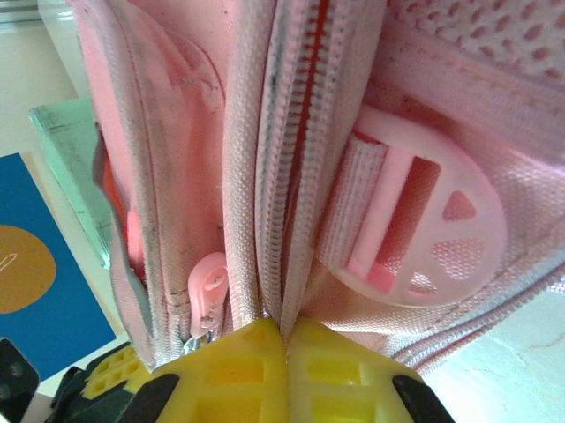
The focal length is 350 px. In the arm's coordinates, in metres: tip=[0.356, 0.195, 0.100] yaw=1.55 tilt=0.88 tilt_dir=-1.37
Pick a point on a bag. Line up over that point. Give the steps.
Bag: at (281, 198)
Going straight down, the gripper lands at: (314, 314)
Offset right in the picture: about -0.010 m
Offset up in the picture: about 0.038 m
Picture right, in the arm's axes = (cos(yaw), sin(yaw)) = (cos(1.55), sin(1.55)) = (0.021, 1.000)
Picture up, in the arm's axes = (-sin(yaw), cos(yaw)) = (-1.000, 0.021)
Move = offset right * picture right + offset up * picture up = -0.010 * (0.021, 1.000) + 0.038 * (-1.000, 0.021) = (-0.038, -0.009) m
New position = tip + move = (0.356, 0.195) + (-0.038, -0.009) = (0.318, 0.186) m
Length of the move = sqrt((-0.038)^2 + (-0.009)^2) = 0.039 m
Lined up before the move (within 0.02 m)? 0.039 >= 0.02, so no
